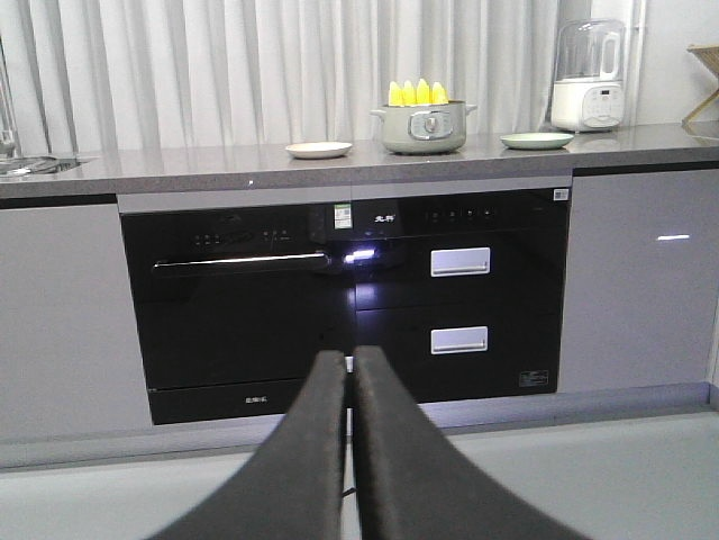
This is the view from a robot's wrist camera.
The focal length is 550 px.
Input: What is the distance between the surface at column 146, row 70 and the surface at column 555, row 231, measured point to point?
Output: around 5 feet
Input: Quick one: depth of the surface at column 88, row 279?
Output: around 5 feet
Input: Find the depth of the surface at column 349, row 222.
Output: around 5 feet
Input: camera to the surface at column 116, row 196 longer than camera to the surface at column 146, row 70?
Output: no
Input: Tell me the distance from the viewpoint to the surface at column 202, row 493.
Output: around 5 feet
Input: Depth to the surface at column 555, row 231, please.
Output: around 5 feet
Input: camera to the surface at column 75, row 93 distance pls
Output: around 6 feet
